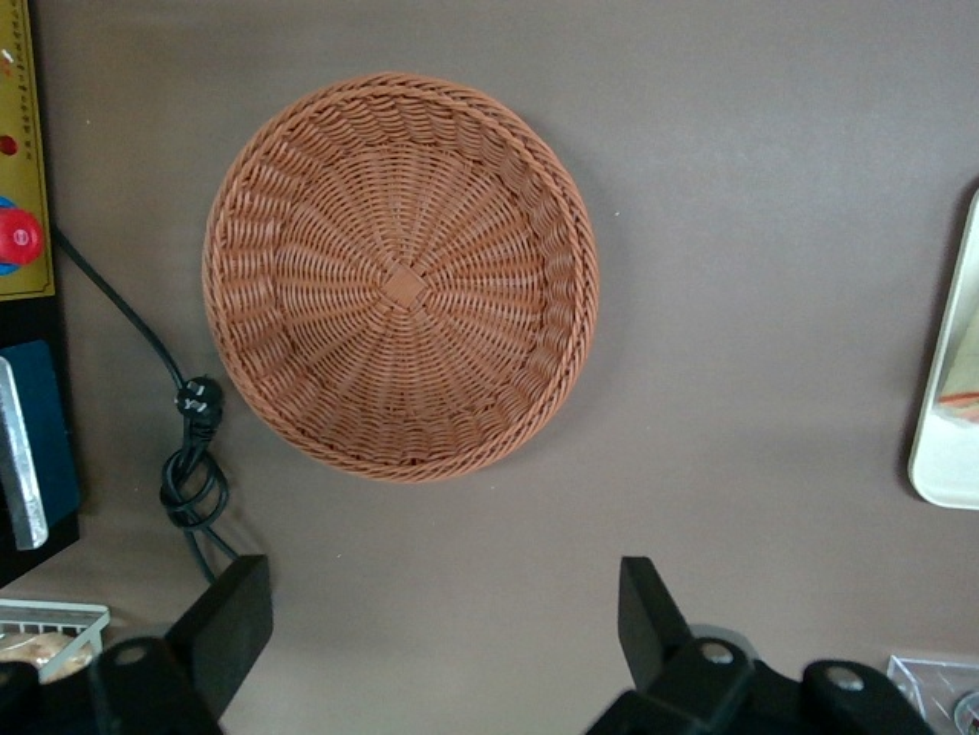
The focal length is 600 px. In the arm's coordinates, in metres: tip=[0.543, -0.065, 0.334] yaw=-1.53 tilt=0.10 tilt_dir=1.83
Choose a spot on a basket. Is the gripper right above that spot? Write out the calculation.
Basket: at (400, 274)
Spot straight below the gripper: (515, 366)
Gap right in the picture: about -0.090 m
Gap up in the picture: about 0.073 m
Picture right, in the arm's axes = (cos(yaw), sin(yaw)) = (cos(-1.53), sin(-1.53)) = (0.041, -0.999)
Picture up, in the arm's axes = (-sin(yaw), cos(yaw)) = (0.999, 0.041)
Move = gap right * picture right + gap up * picture up = -0.090 * (0.041, -0.999) + 0.073 * (0.999, 0.041) = (0.069, 0.093) m
Target = tip + move = (0.543, -0.065) + (0.069, 0.093) = (0.612, 0.028) m
Length of the move = sqrt(0.069^2 + 0.093^2) = 0.116 m
Lined up (within 0.02 m)? 0.116 >= 0.02, so no
